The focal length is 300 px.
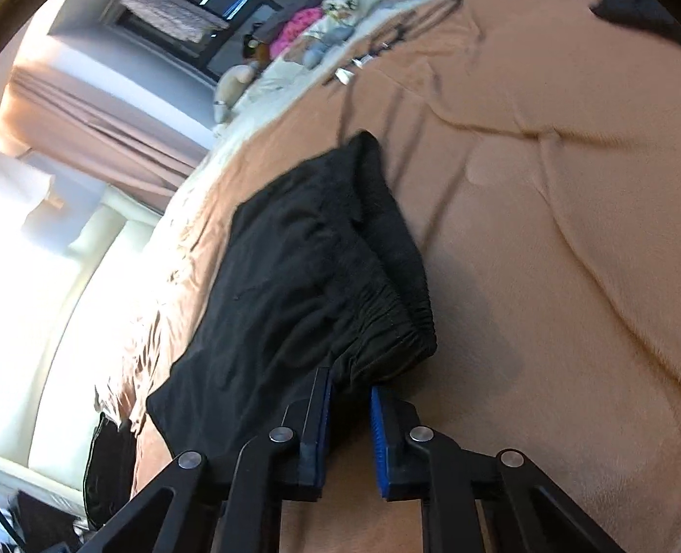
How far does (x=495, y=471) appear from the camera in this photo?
0.057 meters

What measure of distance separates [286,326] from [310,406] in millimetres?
67

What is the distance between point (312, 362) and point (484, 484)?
9.6 cm

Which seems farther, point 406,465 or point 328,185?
point 328,185

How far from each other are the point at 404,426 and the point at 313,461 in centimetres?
2.9

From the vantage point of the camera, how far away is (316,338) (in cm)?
14.0

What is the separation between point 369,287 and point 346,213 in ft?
0.194

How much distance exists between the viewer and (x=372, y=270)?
5.43 inches

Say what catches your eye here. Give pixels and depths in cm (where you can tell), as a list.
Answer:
- pants (304, 275): 16.0 cm
- bed cover (572, 263)

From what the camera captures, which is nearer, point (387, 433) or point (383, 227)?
point (387, 433)

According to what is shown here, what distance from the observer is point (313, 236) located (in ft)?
0.573

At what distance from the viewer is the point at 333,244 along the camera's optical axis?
163mm

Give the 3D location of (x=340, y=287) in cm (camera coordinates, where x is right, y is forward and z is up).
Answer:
(0.0, 14.5, -0.5)

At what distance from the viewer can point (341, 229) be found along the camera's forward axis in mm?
166

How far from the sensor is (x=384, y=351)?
0.360ft

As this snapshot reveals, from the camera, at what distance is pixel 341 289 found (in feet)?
0.473

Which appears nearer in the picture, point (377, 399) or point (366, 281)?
point (377, 399)

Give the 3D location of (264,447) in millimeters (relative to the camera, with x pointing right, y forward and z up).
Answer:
(-21, 68, -45)
